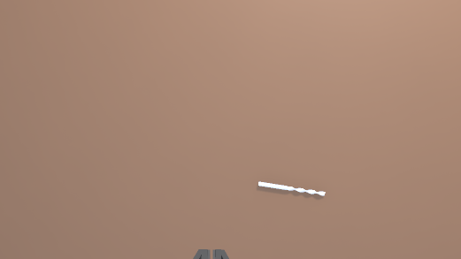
Give the lateral move that would center the gripper on the drill bit. -> Right: 7.4 cm
Is the point at x=162, y=222 further left than the gripper is? -> Yep
In which direction and by how much should the end effector translate sideways to align with the point at x=205, y=148? -> Left: 0.8 cm
Question for the scene: gripper goes 10 cm ahead in its facing direction — is the drill bit still beyond it? -> Yep
